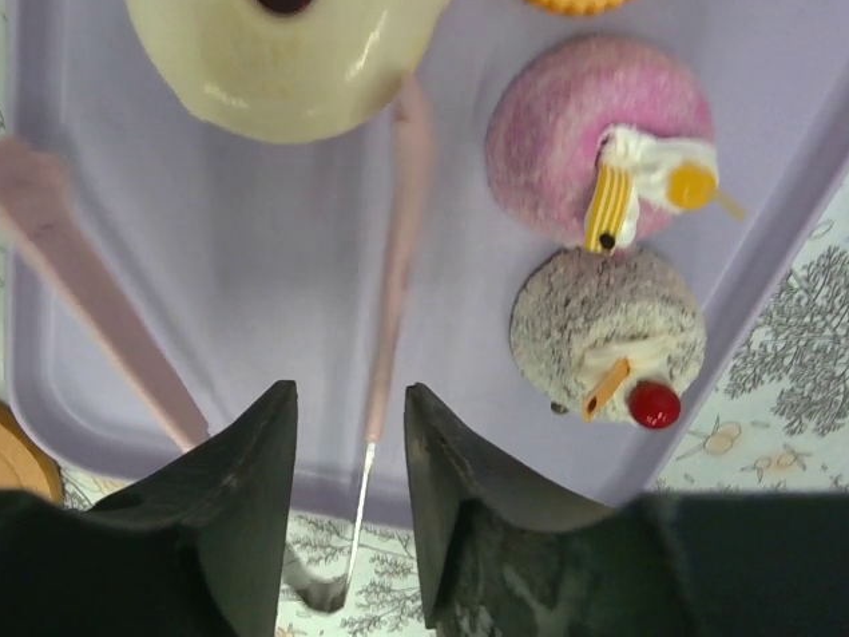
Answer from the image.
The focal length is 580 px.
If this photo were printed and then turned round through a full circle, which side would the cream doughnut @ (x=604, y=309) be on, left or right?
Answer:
right
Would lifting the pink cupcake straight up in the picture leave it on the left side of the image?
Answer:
no
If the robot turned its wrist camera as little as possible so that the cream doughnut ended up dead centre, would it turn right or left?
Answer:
right
